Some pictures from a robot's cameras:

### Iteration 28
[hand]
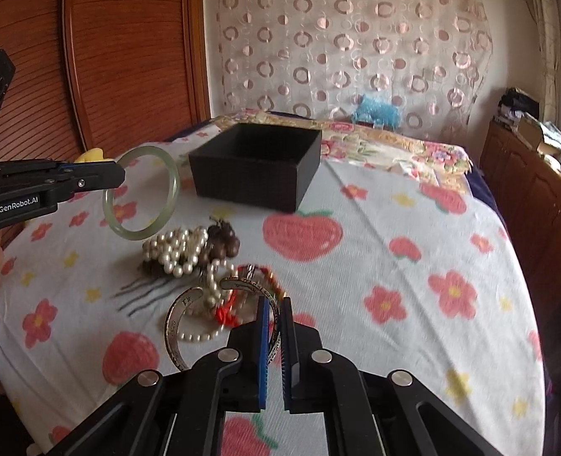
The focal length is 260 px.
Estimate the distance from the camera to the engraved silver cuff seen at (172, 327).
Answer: 0.124 meters.
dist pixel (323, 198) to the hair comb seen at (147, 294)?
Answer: 0.213 meters.

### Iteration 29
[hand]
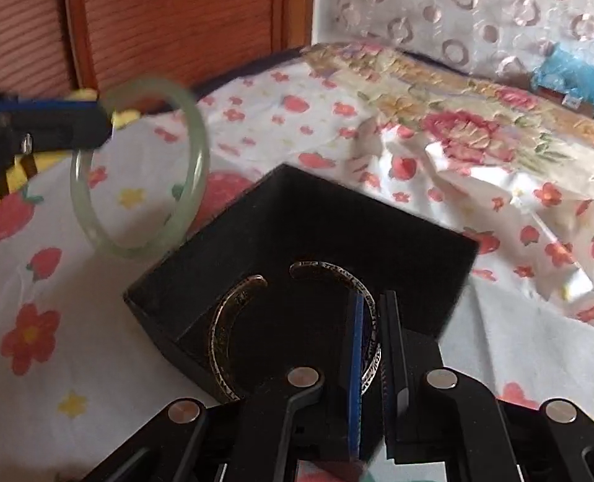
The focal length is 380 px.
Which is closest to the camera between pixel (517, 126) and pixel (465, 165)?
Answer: Pixel (465, 165).
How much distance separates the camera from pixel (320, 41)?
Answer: 2.093 meters.
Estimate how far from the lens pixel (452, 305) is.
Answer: 0.151 meters.
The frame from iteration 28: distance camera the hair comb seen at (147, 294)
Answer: 0.188 meters.
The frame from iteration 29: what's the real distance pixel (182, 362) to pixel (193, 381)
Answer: 0.025 meters.
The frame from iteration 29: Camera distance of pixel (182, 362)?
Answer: 0.166 meters.
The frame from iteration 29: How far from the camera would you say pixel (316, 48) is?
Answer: 1.187 meters.
